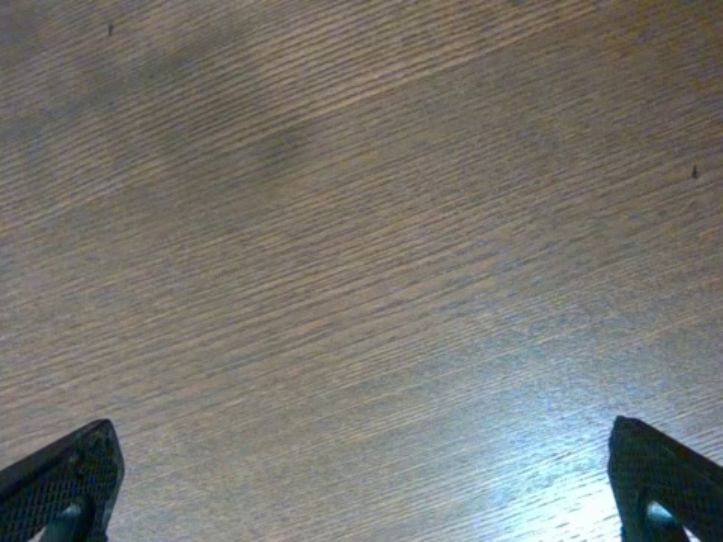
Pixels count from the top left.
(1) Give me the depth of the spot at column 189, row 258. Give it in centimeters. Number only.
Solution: 21.3
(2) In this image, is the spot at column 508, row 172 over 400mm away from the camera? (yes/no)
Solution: No
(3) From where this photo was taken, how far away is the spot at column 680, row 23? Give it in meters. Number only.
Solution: 0.210
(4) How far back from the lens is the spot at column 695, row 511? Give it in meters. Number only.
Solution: 0.068
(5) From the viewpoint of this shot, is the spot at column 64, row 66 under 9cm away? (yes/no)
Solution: No
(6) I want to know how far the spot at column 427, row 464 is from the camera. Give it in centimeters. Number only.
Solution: 21.5
